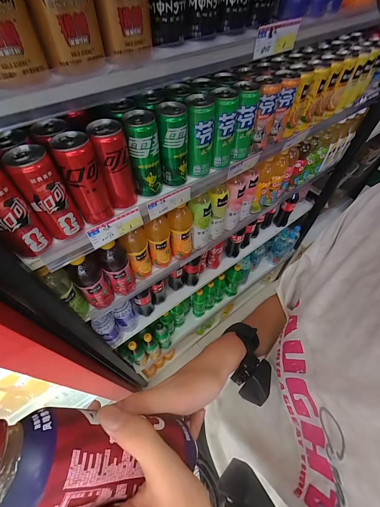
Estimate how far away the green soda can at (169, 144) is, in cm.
45.5
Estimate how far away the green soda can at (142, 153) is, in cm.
43.5
